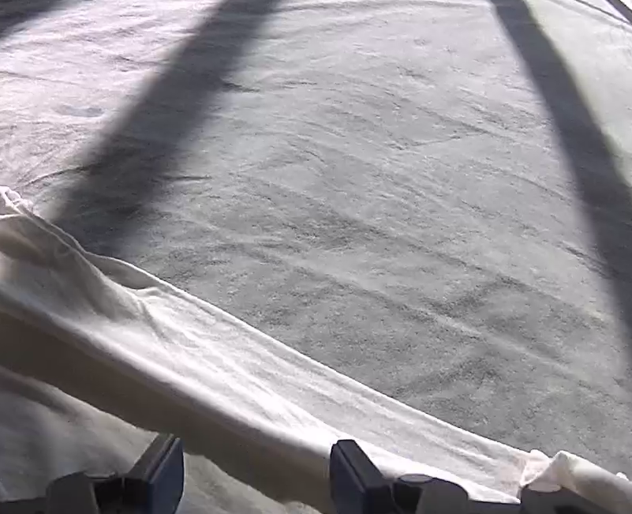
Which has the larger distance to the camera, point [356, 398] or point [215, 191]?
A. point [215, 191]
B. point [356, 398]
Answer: A. point [215, 191]
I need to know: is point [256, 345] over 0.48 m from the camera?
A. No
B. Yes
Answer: A. No
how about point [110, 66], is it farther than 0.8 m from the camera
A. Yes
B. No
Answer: B. No
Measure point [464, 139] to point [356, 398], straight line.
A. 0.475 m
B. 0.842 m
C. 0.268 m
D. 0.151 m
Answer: C. 0.268 m
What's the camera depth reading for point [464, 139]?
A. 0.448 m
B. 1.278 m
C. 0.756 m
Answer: A. 0.448 m
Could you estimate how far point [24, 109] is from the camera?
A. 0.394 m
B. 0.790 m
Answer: A. 0.394 m
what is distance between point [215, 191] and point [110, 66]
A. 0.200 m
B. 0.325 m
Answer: A. 0.200 m
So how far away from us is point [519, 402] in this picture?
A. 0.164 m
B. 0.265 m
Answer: B. 0.265 m
